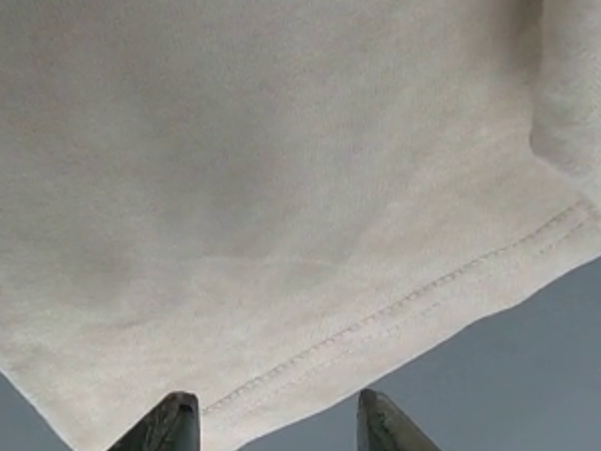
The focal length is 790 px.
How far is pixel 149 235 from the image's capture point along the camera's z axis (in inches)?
5.99

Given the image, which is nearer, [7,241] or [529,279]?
[7,241]

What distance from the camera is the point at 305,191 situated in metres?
0.16

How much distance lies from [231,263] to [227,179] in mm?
21

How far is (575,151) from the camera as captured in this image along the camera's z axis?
0.14 m

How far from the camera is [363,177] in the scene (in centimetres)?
16.2

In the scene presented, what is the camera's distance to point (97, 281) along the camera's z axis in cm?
15.4

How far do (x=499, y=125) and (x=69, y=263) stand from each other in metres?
0.09

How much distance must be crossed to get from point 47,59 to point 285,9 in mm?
40

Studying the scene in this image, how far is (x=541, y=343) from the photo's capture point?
22.3 centimetres

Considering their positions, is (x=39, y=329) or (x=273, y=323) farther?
(x=273, y=323)

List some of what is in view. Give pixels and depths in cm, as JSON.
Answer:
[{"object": "beige t-shirt", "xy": [181, 89], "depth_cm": 13.6}]

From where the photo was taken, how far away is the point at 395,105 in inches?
6.04

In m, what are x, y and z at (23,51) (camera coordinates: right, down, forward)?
(-0.043, -0.027, 0.122)

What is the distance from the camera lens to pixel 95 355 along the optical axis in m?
0.17

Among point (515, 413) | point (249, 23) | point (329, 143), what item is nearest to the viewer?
point (249, 23)

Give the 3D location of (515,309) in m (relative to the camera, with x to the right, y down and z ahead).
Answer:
(0.057, 0.023, 0.209)

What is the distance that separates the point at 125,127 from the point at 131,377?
6.4cm
